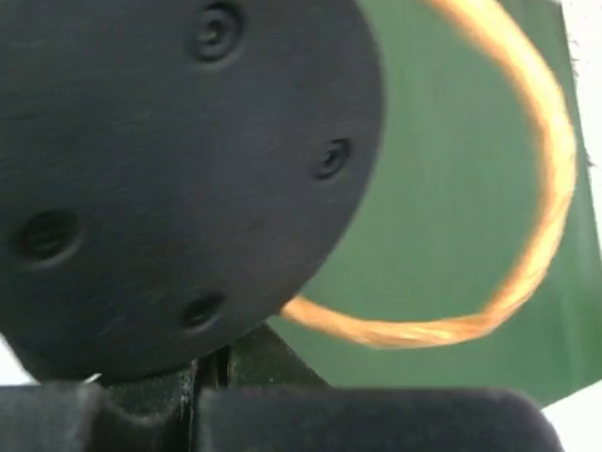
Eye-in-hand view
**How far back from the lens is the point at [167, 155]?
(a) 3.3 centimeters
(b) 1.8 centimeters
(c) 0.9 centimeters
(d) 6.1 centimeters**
d

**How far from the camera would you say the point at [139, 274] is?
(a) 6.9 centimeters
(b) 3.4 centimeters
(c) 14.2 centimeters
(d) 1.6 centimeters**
a

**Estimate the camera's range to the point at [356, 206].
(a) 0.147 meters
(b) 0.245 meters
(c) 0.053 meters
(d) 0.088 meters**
d

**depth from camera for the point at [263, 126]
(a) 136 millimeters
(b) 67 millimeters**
b

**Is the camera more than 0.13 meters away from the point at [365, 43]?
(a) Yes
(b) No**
b

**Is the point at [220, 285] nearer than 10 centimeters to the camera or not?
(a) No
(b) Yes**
b

